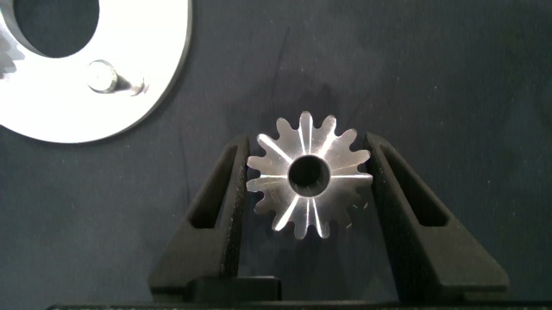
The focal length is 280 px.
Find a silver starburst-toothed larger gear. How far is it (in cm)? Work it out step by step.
Pixel: (323, 177)
Edge pixels: (305, 112), (312, 224)
Size in pixels = √((312 − 305)² + (224 − 112)²) = 112 px
Actual size ≈ 4.4 cm
Depth = focal length × actual size / size in pixels = 280 × 4.4 / 112 = 11.0 cm
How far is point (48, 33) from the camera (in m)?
0.147
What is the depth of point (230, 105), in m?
0.149
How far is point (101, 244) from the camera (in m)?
0.166
